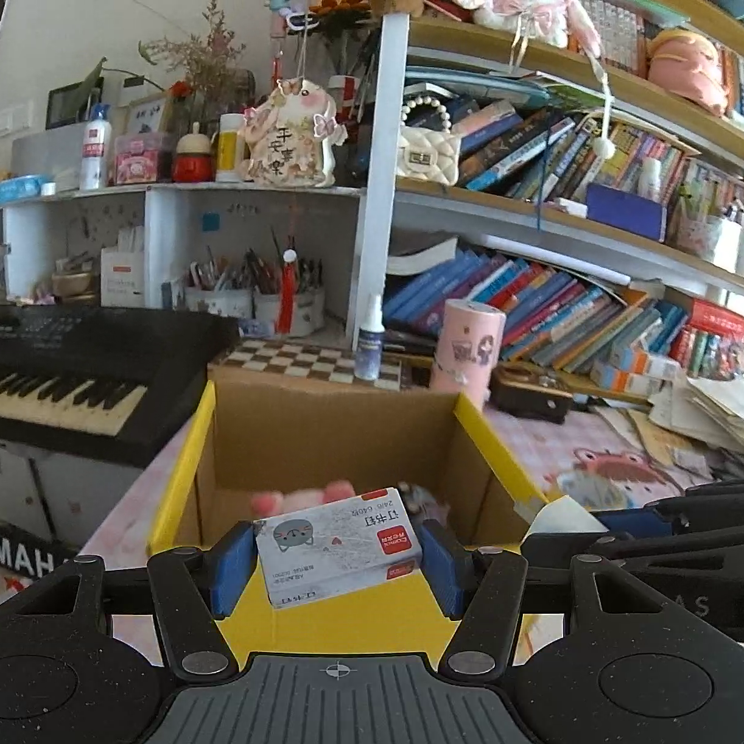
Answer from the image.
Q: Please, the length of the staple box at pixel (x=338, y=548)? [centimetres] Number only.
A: 4.8
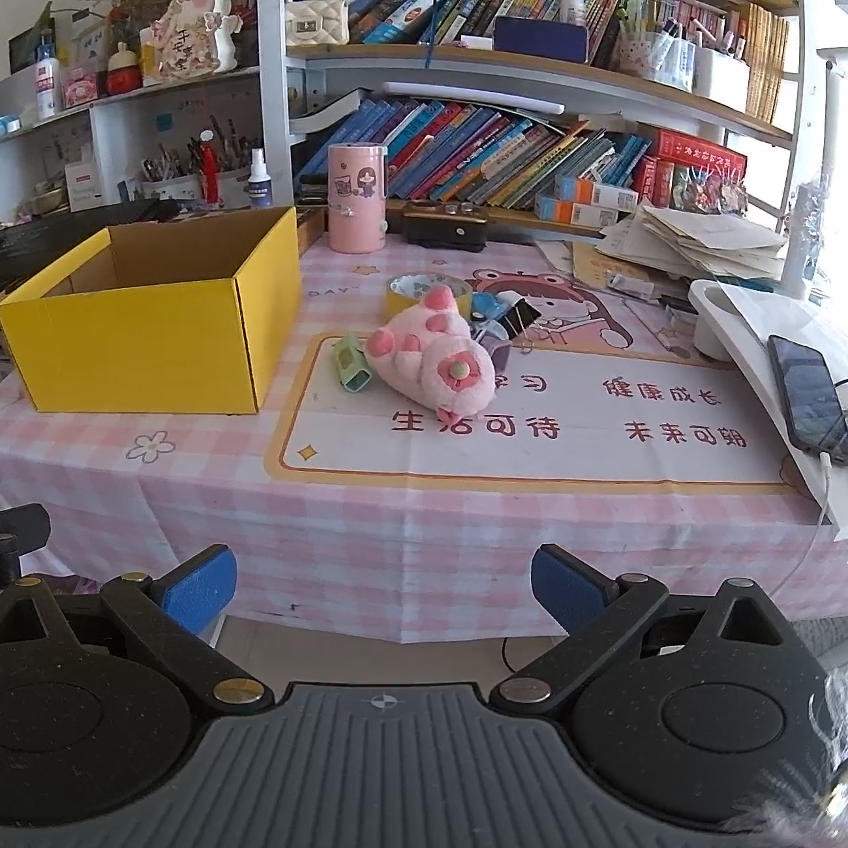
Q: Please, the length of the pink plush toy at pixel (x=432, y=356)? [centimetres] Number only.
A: 10.0
